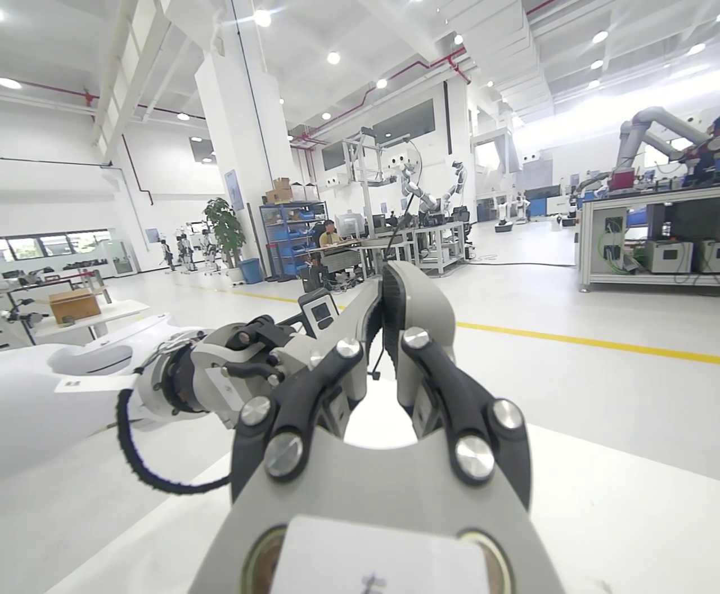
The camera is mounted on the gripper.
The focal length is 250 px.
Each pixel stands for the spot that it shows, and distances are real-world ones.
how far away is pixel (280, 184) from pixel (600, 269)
4.60 metres.

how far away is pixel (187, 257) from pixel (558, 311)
7.96 metres.

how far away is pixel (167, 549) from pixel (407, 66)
6.96 metres.

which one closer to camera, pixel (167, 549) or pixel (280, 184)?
Pixel (167, 549).

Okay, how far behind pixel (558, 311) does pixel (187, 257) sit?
4.25 metres.

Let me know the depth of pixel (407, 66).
5.28 metres.

